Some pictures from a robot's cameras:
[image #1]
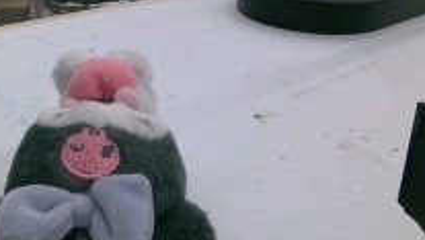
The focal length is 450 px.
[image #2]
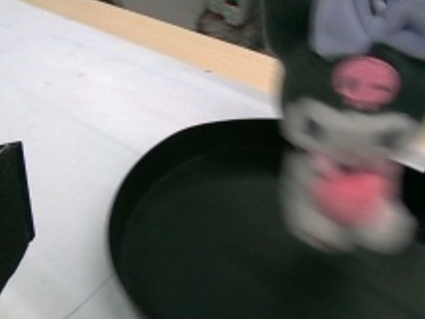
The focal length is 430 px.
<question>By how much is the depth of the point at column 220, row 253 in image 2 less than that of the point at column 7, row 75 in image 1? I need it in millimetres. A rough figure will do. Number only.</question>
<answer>54</answer>
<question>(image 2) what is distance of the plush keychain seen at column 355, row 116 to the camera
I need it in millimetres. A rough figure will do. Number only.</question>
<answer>163</answer>
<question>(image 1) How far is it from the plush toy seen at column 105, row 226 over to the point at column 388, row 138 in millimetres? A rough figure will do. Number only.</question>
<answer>192</answer>
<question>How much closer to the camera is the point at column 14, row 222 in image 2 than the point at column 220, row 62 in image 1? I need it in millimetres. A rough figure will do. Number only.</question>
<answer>266</answer>
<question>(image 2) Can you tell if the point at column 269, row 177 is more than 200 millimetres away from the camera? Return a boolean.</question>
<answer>true</answer>
